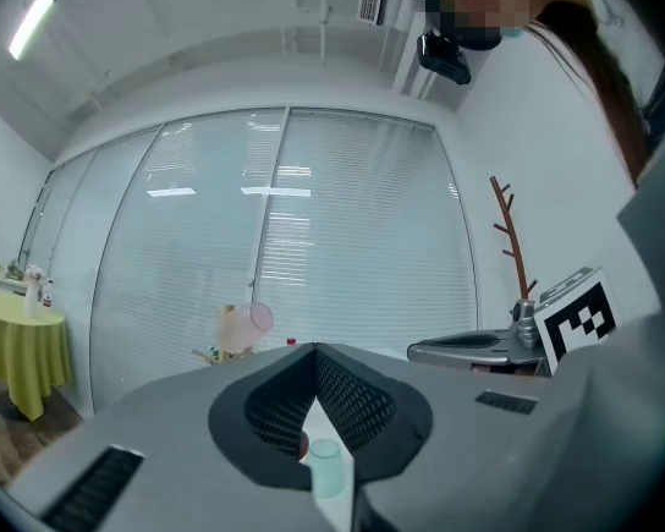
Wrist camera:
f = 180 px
Is the surface at (x=415, y=240) in front of the pink cup at (x=243, y=327), as seen from the camera? Answer yes or no.
No

am i right that the surface at (x=422, y=92) is further from camera than the surface at (x=170, y=357)
Answer yes or no.
Yes

The surface at (x=371, y=224) and the surface at (x=407, y=91): which of them is farther from the lens?
The surface at (x=407, y=91)

depth of the surface at (x=170, y=174)
About 0.786 metres

